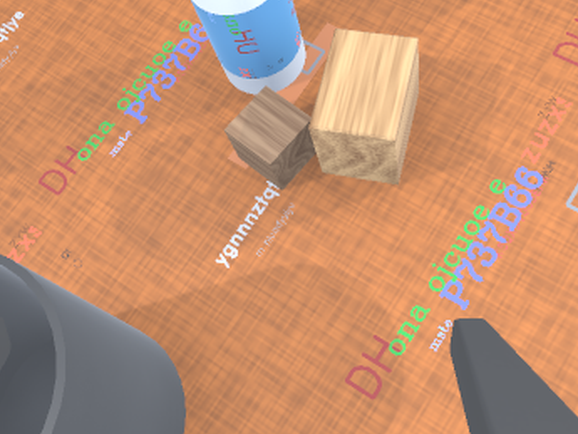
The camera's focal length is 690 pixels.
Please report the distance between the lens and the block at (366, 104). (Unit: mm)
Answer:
294
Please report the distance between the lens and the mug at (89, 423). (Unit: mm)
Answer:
220
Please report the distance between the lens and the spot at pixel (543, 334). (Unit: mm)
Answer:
291
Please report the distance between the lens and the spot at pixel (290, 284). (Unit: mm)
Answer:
320
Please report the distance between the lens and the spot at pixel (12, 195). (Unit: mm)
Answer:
364
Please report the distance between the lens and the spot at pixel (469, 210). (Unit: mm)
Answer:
317
